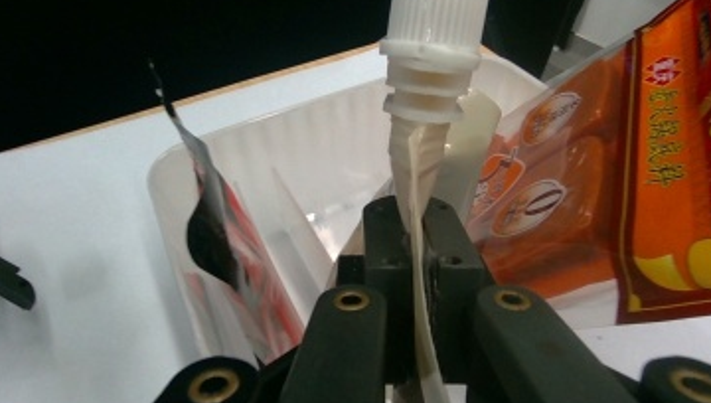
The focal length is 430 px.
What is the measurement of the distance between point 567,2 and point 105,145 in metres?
1.22

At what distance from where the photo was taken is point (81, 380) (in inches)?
9.48

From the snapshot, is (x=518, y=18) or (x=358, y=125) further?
(x=518, y=18)

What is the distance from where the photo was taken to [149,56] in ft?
3.21

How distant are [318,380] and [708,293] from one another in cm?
10.6

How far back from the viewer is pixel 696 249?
11.2 centimetres

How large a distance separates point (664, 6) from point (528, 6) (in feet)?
1.70

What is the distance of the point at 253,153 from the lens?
25.5 cm

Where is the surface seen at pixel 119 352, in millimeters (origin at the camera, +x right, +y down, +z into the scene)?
(-137, 88, 251)

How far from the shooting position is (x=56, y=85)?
893 mm

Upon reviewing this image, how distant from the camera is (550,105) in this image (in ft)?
0.76

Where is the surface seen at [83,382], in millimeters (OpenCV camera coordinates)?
(-151, 101, 240)

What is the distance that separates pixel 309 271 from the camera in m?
0.28

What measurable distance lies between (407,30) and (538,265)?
0.12m

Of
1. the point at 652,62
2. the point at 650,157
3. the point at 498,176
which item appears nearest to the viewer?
the point at 650,157

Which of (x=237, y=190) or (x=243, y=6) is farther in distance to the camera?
(x=243, y=6)

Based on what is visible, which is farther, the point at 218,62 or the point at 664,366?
the point at 218,62

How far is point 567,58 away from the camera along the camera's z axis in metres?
1.69

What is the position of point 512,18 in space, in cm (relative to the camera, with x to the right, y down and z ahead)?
(47.6, -55.3, 128.7)

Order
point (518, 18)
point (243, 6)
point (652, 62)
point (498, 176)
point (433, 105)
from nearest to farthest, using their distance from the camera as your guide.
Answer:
point (433, 105), point (652, 62), point (498, 176), point (243, 6), point (518, 18)

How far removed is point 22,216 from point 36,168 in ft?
0.17

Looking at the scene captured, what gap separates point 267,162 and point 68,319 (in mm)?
155

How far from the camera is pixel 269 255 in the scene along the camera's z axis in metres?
0.29
